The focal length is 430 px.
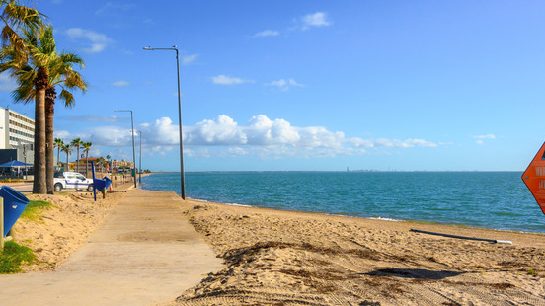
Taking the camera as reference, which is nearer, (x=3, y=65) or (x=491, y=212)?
(x=3, y=65)

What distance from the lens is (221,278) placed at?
6.90 meters

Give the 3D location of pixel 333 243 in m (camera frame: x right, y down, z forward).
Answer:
(1.64, 2.46, 11.75)

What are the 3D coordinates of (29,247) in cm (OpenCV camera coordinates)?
(-506, 196, 875)

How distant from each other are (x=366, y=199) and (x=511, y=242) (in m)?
27.9

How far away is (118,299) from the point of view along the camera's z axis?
5902mm

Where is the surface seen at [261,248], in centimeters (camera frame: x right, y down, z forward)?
(-25, 207, 928)

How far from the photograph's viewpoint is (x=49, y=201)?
681 inches

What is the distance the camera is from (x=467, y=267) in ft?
28.3

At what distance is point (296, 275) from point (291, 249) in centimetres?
246

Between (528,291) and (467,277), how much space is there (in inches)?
43.4

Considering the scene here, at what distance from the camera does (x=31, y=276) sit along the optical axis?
23.5ft

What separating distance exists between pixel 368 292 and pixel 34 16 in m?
12.7

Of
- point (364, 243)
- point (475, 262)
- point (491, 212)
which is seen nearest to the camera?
point (475, 262)

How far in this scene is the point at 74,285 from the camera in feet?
21.7

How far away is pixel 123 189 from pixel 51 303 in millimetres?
42208

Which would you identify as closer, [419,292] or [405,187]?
[419,292]

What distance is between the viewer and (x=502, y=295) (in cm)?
615

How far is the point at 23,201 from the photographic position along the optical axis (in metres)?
8.67

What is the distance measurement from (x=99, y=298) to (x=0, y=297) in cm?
138

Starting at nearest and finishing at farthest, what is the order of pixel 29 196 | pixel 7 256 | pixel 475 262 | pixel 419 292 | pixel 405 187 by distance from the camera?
pixel 419 292
pixel 7 256
pixel 475 262
pixel 29 196
pixel 405 187

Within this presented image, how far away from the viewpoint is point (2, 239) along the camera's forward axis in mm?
8137
